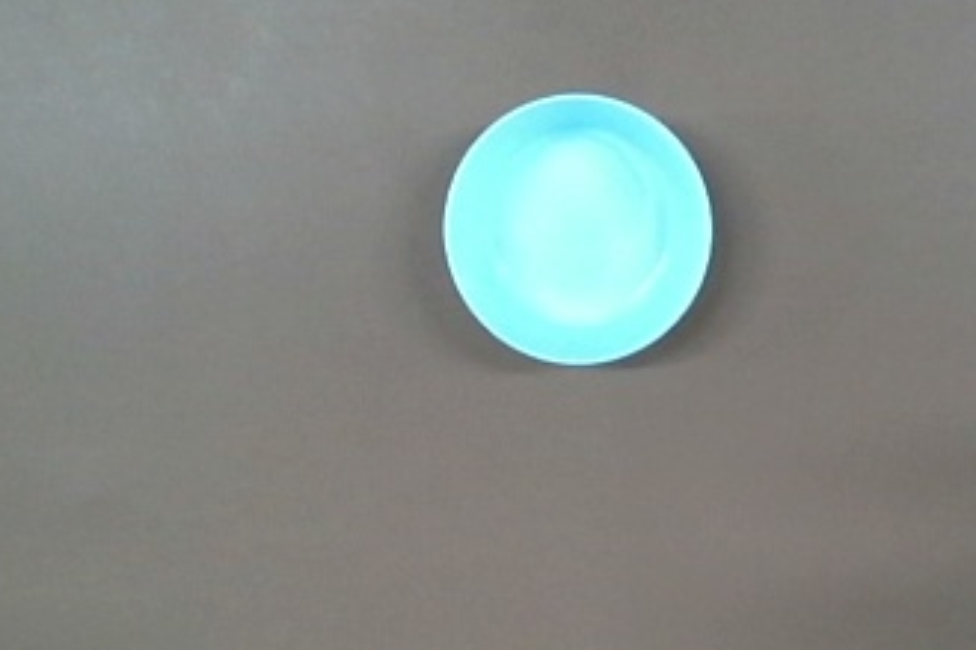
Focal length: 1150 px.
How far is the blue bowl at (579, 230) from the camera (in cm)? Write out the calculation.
Real span ≈ 12.4 cm
Opposite edges: (482, 325), (673, 134)
Span in the image = √((673 − 482)² + (325 − 134)²) = 270 px
Depth = focal length × real span / span in the image = 1150 × 12.4 / 270 = 52.8 cm
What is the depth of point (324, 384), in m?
0.575
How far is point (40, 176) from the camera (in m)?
0.559
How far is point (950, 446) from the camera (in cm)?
57.2
